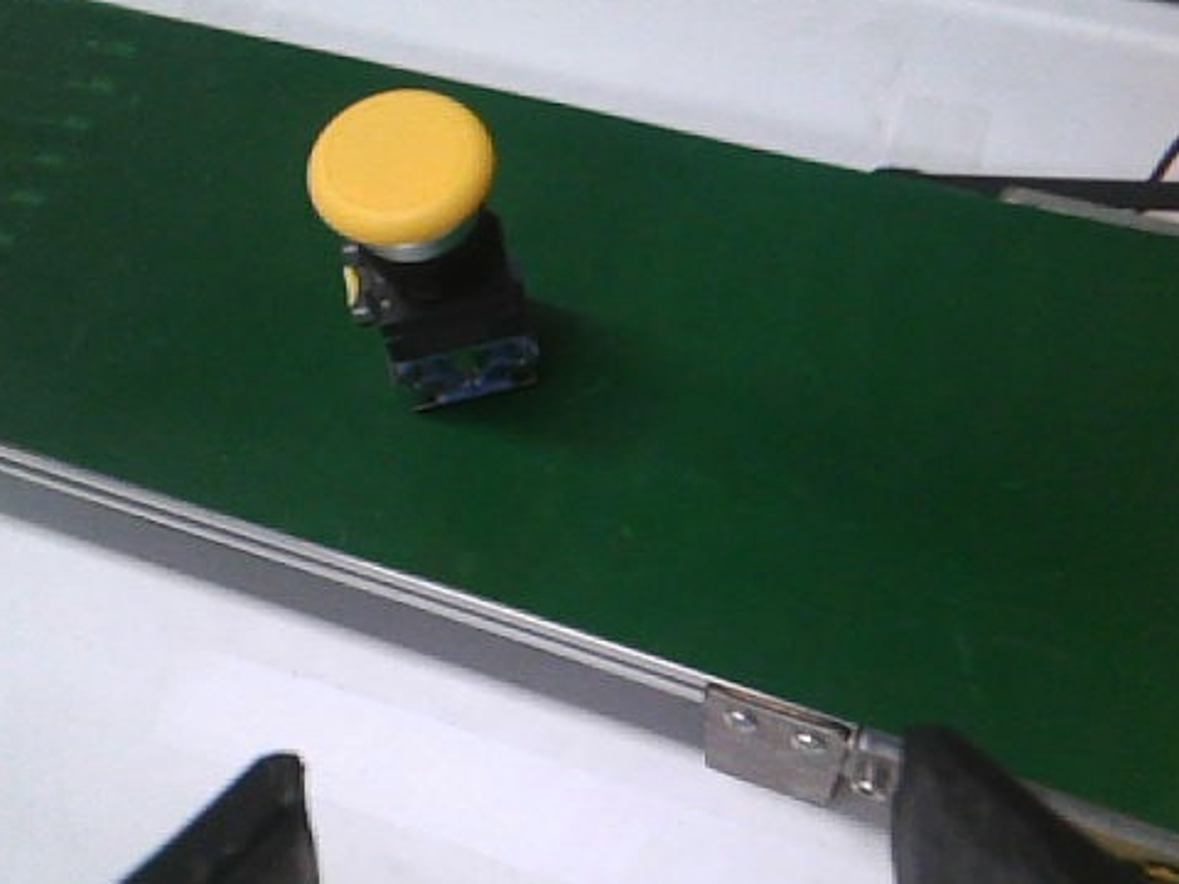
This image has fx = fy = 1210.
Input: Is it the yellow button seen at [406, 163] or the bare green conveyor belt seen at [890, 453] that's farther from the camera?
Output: The bare green conveyor belt
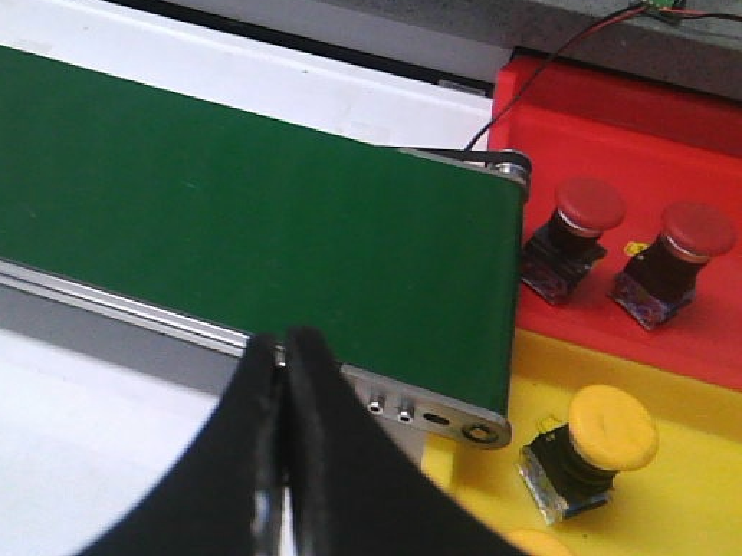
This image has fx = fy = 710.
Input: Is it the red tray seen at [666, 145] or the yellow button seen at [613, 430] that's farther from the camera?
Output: The red tray
